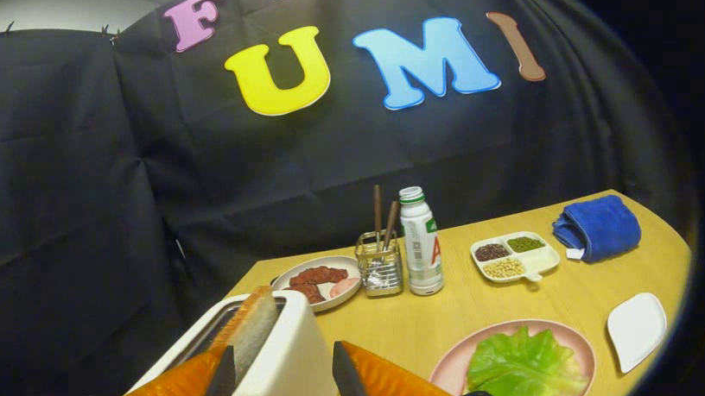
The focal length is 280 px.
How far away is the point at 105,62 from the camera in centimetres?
65.6

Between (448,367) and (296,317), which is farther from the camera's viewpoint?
(448,367)

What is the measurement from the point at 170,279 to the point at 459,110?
43.92 inches

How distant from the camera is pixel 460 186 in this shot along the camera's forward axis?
0.785 meters

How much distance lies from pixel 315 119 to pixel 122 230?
2.331 ft

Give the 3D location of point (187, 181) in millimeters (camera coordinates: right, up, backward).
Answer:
(-545, 79, -838)

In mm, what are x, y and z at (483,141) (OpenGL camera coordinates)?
(389, 195, -753)

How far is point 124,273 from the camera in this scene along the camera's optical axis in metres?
0.613

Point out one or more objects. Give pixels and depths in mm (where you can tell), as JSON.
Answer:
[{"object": "white bottle", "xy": [420, 242], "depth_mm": 442}, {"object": "folded blue cloth", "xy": [597, 226]}, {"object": "clear holder", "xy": [379, 266]}, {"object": "divided white tray", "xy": [515, 254], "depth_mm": 485}, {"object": "empty white dish", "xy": [637, 330]}, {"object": "pink plate", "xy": [574, 345]}]

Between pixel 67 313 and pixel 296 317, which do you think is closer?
pixel 296 317

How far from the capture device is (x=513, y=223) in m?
0.651

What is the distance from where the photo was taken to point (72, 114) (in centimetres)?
52.1

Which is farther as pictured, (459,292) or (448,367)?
(459,292)

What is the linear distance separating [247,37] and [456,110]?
2.254ft

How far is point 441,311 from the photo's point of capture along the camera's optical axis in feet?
1.352

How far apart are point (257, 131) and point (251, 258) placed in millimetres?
477

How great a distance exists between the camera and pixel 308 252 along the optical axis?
0.862 m

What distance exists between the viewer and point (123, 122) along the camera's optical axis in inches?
28.99
